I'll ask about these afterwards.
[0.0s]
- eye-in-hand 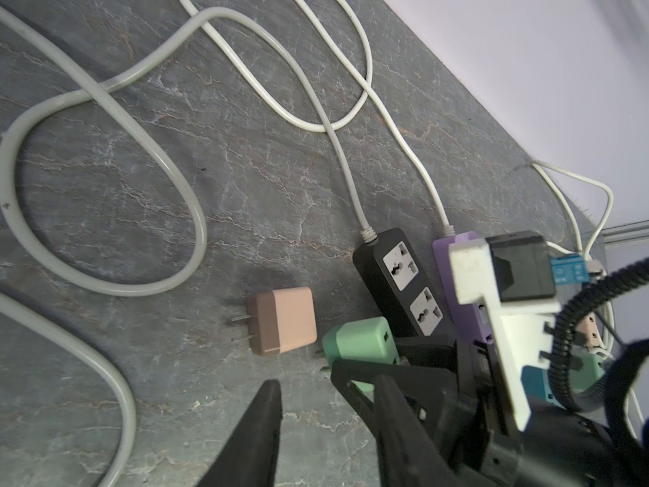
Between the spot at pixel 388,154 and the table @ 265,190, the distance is seven inches.
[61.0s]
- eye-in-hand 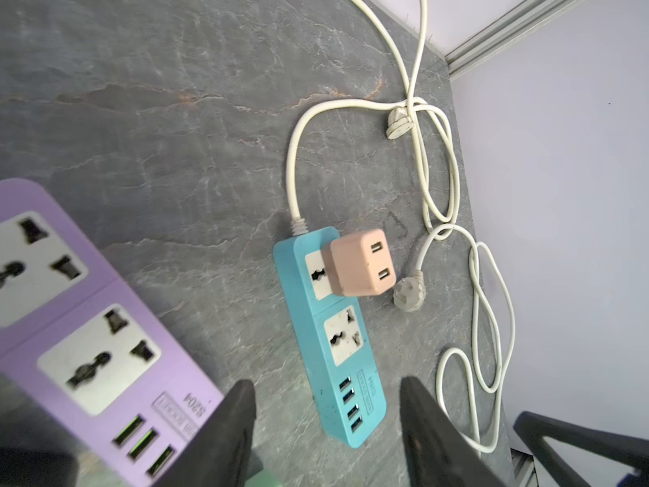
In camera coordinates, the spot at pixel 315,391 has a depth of nine inches.
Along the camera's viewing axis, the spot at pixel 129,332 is five inches out.
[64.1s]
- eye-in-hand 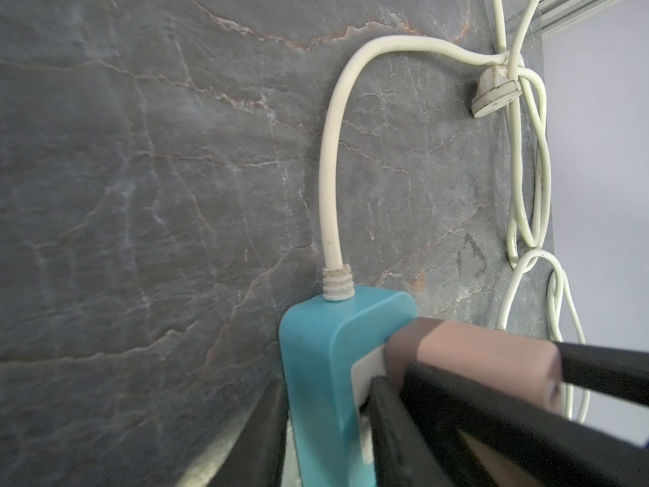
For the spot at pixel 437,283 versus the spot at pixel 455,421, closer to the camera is the spot at pixel 455,421.
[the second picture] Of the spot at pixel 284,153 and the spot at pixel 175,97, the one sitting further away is the spot at pixel 284,153.
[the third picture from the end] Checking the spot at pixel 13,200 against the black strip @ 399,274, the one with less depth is the spot at pixel 13,200.
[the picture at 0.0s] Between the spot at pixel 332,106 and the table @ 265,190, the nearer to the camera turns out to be the table @ 265,190.
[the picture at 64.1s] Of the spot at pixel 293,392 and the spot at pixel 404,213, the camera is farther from the spot at pixel 404,213.
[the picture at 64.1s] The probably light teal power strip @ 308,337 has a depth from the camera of four inches.
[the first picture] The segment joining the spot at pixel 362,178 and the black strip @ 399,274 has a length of four inches.
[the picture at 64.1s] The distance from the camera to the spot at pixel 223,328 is four inches.
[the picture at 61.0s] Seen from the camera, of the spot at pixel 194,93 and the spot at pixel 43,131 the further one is the spot at pixel 194,93.
